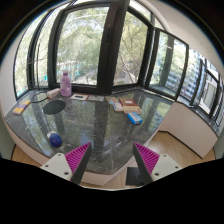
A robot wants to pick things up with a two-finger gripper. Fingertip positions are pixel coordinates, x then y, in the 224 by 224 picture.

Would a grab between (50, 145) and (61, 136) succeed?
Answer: Yes

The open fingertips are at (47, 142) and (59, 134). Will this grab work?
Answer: Yes

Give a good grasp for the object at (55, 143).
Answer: [[48, 142], [59, 134]]

